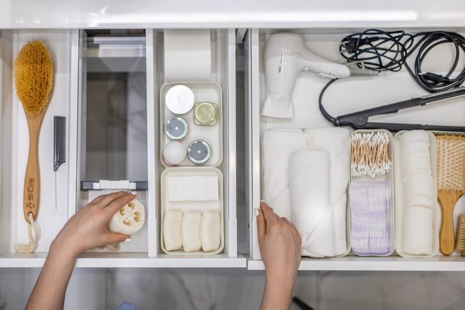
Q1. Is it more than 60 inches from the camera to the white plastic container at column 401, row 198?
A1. no

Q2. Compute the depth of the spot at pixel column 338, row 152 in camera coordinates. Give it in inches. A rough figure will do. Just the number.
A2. 37

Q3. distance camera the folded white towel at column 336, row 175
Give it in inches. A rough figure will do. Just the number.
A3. 37

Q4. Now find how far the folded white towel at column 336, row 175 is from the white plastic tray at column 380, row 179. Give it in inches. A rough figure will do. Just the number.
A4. 4

